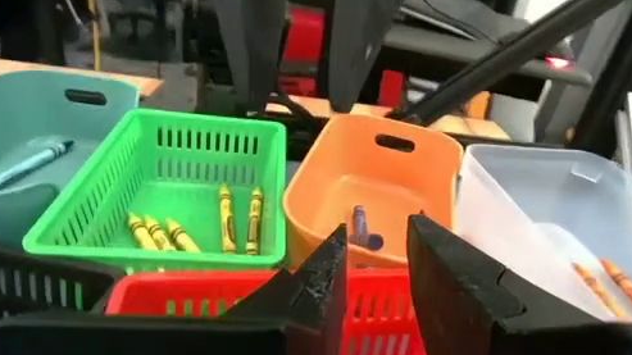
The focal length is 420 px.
Find which of the surface at (204, 50) and the surface at (505, 244) lies farther from the camera.
1. the surface at (204, 50)
2. the surface at (505, 244)
Answer: 1.
Can you tell how much farther the camera is from the surface at (468, 51) than from the green basket at (163, 183)?
1. 0.19 m
2. 0.34 m
Answer: 2.
Give the 3D distance separating the green basket at (163, 183) and the orange basket at (387, 171).
1. 0.09 m
2. 0.18 m
Answer: 2.
